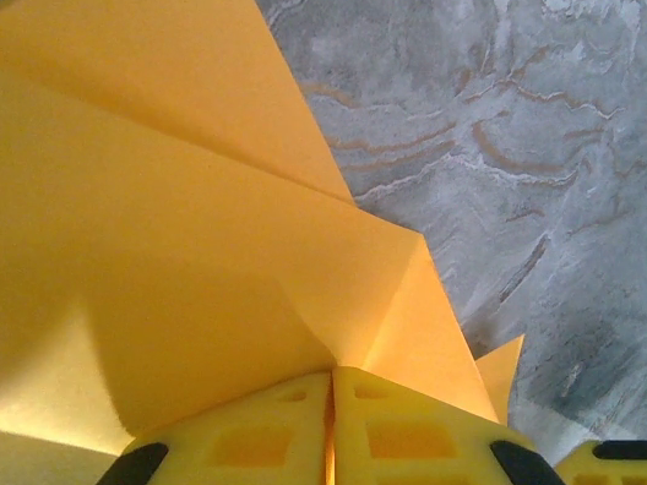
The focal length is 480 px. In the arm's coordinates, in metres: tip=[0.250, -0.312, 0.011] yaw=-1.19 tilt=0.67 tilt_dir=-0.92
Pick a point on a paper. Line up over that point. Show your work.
Paper: at (166, 228)
Going straight down, the gripper lands at: (324, 395)
Offset right in the image: about -0.028 m
Offset up in the image: about 0.040 m
Image right, in the arm's axes = (cos(yaw), sin(yaw)) = (cos(-1.19), sin(-1.19)) = (0.372, -0.928)
Image up, in the arm's axes = (-sin(yaw), cos(yaw)) = (0.928, 0.372)
Move = offset right * image right + offset up * image up = -0.028 * (0.372, -0.928) + 0.040 * (0.928, 0.372) = (0.027, 0.041) m
Target = tip + move = (0.250, -0.312) + (0.027, 0.041) = (0.277, -0.271) m
Length of the move = sqrt(0.027^2 + 0.041^2) = 0.049 m
Lined up before the move (within 0.02 m)? 0.049 >= 0.02, so no
